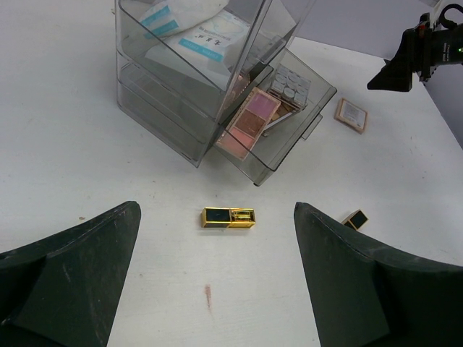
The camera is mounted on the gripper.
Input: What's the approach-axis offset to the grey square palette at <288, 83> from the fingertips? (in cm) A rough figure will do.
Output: 33 centimetres
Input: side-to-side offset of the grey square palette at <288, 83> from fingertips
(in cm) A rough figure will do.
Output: right 11 centimetres
